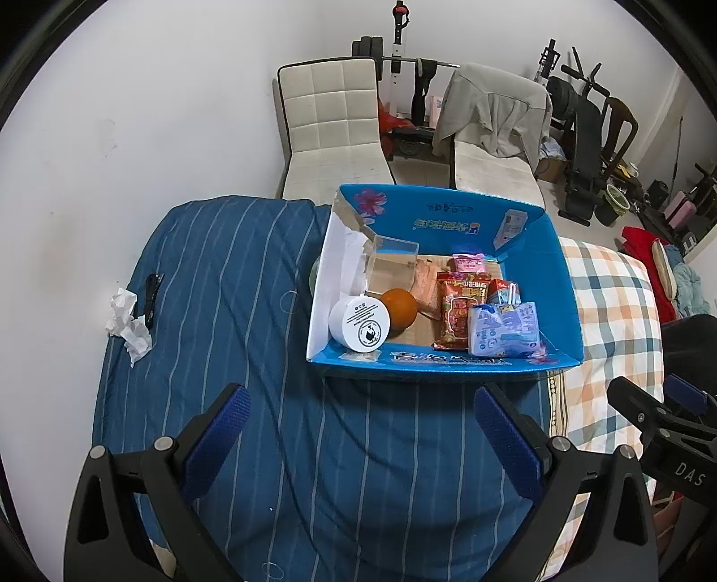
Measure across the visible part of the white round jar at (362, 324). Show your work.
Actual size ≈ 7.6 cm
Edges: (328, 324), (390, 324)
Size in the image = 390 - 328 = 62 px
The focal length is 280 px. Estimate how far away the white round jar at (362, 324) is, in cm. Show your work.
Depth = focal length · actual size / size in the image = 280 · 7.6 / 62 = 34.3 cm
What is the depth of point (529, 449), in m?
0.063
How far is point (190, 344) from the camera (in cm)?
37.7
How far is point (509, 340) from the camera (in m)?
0.298
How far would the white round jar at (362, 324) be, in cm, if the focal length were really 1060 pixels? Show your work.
Depth = focal length · actual size / size in the image = 1060 · 7.6 / 62 = 129.9 cm
